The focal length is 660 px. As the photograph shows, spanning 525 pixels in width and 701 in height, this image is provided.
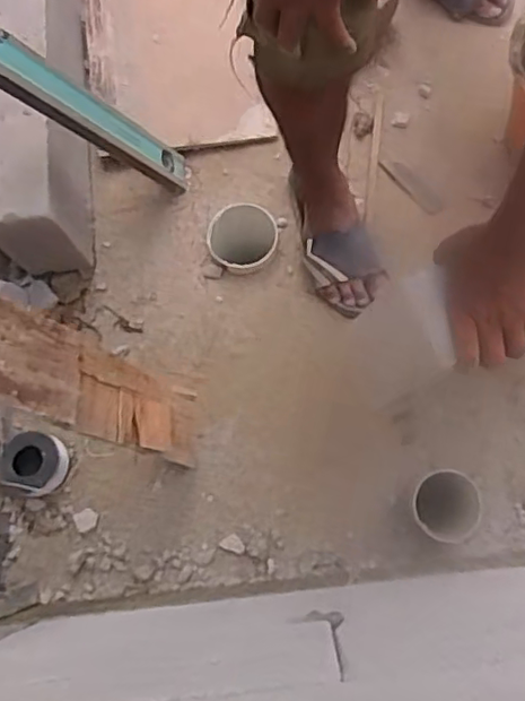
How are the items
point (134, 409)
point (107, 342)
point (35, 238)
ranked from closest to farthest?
point (134, 409) → point (35, 238) → point (107, 342)

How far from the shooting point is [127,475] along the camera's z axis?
3.450 ft

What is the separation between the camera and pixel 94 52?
117.7 centimetres

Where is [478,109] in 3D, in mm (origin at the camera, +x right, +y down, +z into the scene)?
(391, -441, 1118)

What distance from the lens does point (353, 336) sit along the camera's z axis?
108.8 centimetres

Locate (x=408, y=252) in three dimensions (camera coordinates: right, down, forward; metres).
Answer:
(0.251, -0.174, 1.097)

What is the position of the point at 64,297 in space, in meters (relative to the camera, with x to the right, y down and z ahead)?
(-0.319, -0.097, 1.116)

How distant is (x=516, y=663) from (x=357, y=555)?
58.4 centimetres

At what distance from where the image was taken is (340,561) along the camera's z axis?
0.996m

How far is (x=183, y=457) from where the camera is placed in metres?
1.048

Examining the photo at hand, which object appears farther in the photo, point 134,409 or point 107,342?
point 107,342

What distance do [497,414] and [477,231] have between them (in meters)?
0.503

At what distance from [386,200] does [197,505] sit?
0.582 m

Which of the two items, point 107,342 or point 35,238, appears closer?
point 35,238

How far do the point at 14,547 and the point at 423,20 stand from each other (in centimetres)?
111.8

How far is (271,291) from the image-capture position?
1.095 m

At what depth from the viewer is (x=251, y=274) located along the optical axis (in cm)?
109.8

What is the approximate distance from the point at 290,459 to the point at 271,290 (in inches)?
10.70

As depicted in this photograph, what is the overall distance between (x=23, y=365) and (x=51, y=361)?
1.64 inches

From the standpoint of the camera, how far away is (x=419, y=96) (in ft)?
3.693

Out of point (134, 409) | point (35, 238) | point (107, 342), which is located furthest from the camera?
point (107, 342)

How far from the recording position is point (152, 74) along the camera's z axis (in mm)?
1146
